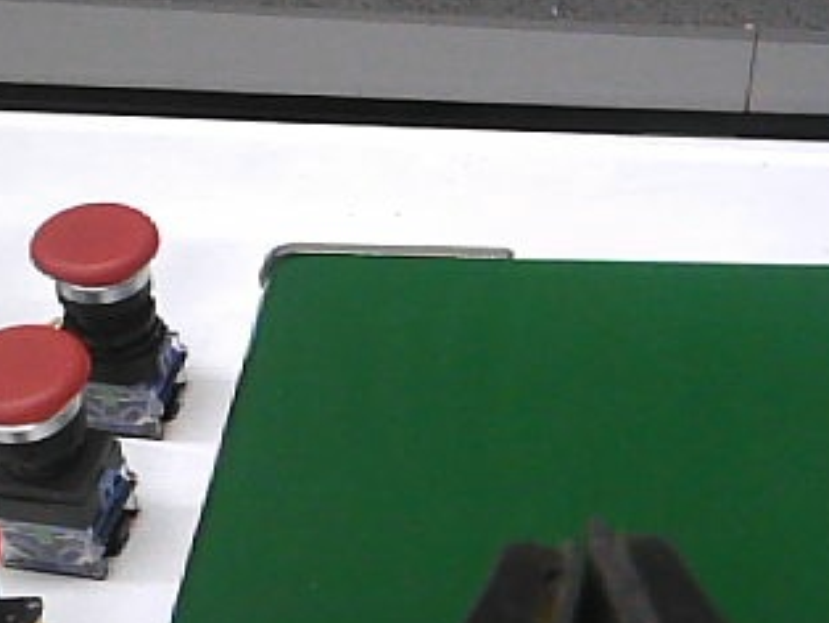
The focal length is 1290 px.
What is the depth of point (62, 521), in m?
0.382
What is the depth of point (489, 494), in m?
0.341
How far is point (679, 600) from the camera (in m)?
0.102
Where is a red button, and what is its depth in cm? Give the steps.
Position in the image: (93, 246)
Endpoints: (33, 245), (157, 245)
Span in the image = 157 - 33 = 124 px
True span: about 3.7 cm
Depth = focal length * true span / span in the image = 1290 * 3.7 / 124 = 38.5 cm
